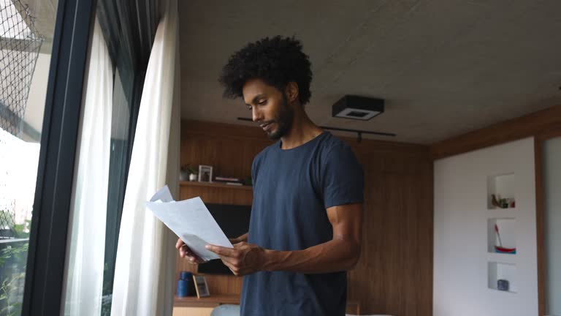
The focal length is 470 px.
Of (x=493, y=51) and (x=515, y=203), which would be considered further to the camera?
(x=515, y=203)

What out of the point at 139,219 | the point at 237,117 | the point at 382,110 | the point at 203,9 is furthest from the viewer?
the point at 237,117

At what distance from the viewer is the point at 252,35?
3.14 metres

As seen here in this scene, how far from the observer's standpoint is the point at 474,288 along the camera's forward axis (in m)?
5.37

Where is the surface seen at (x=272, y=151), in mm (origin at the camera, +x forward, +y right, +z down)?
(1455, -26, -19)

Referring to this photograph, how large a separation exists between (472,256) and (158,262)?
4.41 meters

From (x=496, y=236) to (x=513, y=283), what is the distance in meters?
0.58

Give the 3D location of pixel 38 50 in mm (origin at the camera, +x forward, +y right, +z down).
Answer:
(1158, -596, -263)

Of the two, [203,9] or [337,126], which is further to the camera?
[337,126]

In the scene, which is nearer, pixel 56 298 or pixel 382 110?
pixel 56 298

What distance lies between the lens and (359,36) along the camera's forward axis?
9.99 feet

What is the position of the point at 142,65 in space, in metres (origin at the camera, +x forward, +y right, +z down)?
(3.09, -0.90, -0.61)

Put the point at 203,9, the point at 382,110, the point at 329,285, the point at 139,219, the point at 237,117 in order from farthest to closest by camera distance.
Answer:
the point at 237,117 > the point at 382,110 > the point at 203,9 > the point at 139,219 > the point at 329,285

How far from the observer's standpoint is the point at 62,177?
1.29m

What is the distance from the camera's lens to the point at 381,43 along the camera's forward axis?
3139 mm

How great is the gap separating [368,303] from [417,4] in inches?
166

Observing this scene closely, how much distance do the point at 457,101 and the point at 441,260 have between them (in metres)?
2.52

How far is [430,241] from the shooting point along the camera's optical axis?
6234 mm

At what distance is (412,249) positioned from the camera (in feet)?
20.2

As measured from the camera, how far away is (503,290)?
4902mm

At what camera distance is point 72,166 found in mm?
1285

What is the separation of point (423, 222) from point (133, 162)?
497 cm

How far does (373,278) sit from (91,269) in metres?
4.70
